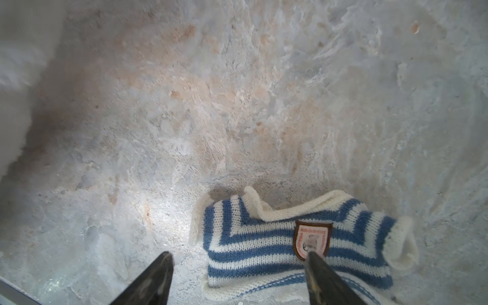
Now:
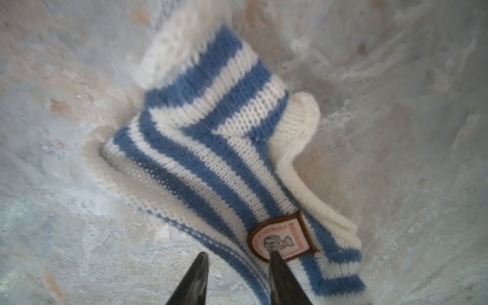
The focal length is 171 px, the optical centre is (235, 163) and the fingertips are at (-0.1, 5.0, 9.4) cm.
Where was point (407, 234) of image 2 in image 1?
[397, 150]
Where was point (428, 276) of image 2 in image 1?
[438, 191]
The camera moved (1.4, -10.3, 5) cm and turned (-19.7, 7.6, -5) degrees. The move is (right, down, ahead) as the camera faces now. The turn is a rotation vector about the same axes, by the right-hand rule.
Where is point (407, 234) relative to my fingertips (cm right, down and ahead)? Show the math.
In image 1: (397, 150)
Lens distortion: small
With the camera's turn undone = (397, 150) rotated by (19.7, -7.6, 5) degrees = (371, 105)
Parallax in y = 105 − 234 = -129 px
Pixels from centre = 105 − 163 = -58 px
Depth = (focal length × move down − pixels from centre × move ahead) / parallax = (171 × (-10.3) − (-58) × 5) / (-129) = (-1761.3 − (-290)) / (-129) = -1471.3 / (-129) = 11.4 cm
Right of the camera ≈ 11.5 cm
Down from the camera ≈ 4.3 cm
Offset = (right, down, depth) − fingertips = (11.5, 4.3, 11.4) − (-0.1, 5.0, 9.4) = (11.6, -0.7, 2.0) cm
Between the fingers? no
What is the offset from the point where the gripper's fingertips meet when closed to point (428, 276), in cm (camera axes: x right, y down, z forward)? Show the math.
In image 1: (438, 191)
Lens distortion: small
With the camera's turn undone = (438, 191) rotated by (19.7, -7.6, 5) degrees = (389, 146)
Parallax in y = 146 − 276 = -130 px
Pixels from centre = 146 − 163 = -17 px
Depth = (focal length × move down − pixels from centre × move ahead) / parallax = (171 × (-10.3) − (-17) × 5) / (-130) = (-1761.3 − (-85)) / (-130) = -1676.3 / (-130) = 12.9 cm
Right of the camera ≈ 14.7 cm
Down from the camera ≈ 7.9 cm
Offset = (right, down, depth) − fingertips = (14.7, 7.9, 12.9) − (-0.1, 5.0, 9.4) = (14.8, 2.9, 3.5) cm
Between the fingers? no
